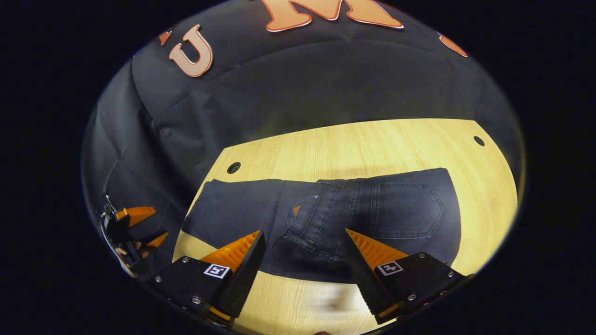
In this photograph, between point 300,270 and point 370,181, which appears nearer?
point 300,270

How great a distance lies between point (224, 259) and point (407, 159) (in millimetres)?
382

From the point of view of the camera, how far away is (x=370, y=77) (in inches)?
11.73

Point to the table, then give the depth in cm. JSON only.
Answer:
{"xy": [354, 144], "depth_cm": 38.3}

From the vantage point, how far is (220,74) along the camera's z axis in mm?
348

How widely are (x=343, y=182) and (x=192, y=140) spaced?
0.82 metres

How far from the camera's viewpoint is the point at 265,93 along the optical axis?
1.284 feet

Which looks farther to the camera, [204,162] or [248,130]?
[204,162]

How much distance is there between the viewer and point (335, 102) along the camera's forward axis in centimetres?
39.7

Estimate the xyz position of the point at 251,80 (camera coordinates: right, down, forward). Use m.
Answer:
(-0.144, -0.310, 0.356)

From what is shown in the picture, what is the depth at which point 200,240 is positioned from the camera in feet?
0.97

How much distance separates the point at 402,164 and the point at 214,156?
869mm

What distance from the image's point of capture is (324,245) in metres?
0.19

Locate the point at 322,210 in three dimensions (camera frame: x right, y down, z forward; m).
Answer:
(0.039, 0.071, 0.232)

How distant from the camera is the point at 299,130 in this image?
0.52 metres

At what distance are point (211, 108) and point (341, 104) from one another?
494 mm

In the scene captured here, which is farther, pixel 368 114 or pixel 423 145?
pixel 368 114

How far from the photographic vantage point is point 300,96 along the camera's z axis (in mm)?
388
